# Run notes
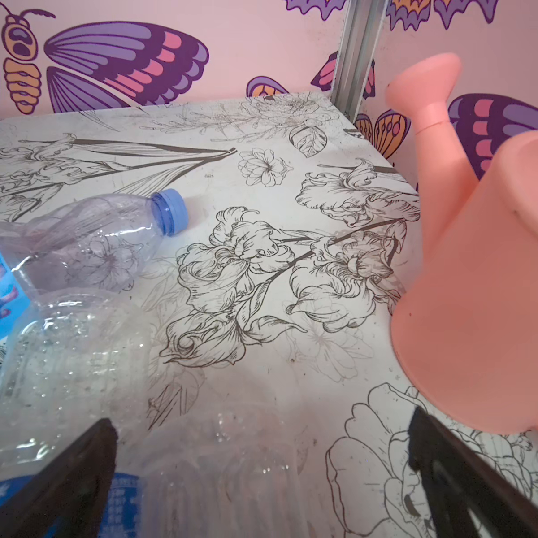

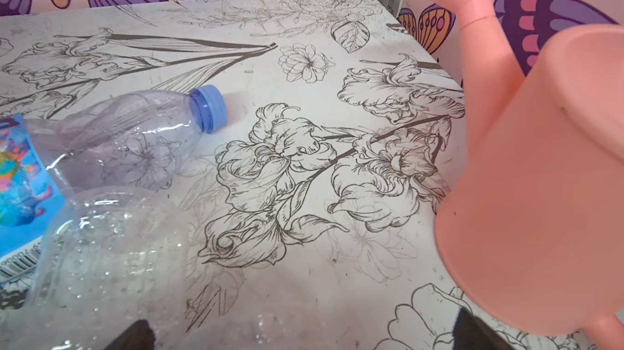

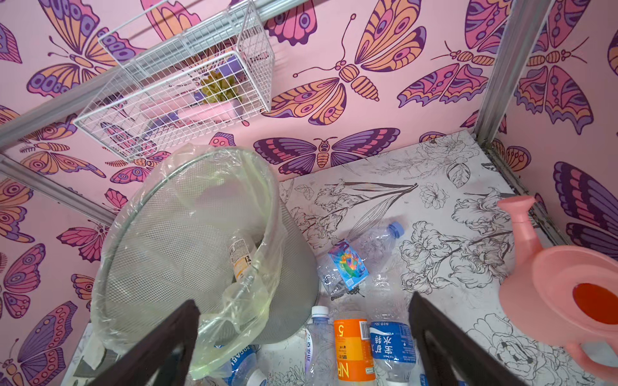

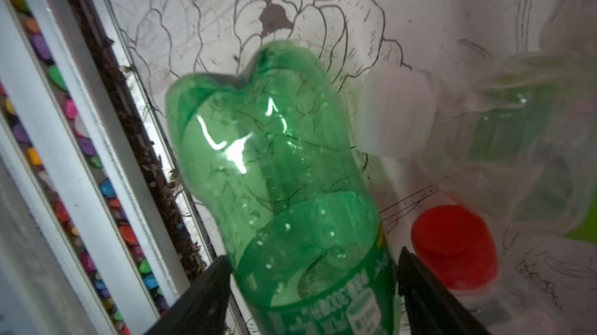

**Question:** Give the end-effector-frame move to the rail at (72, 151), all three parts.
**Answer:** Looks like 12.8 cm left, 2.8 cm up and 4.2 cm forward.

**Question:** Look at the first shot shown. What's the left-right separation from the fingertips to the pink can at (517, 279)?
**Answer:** 9.4 cm right, approximately.

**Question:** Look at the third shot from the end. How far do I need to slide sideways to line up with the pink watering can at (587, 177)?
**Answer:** It's 9.7 cm right.

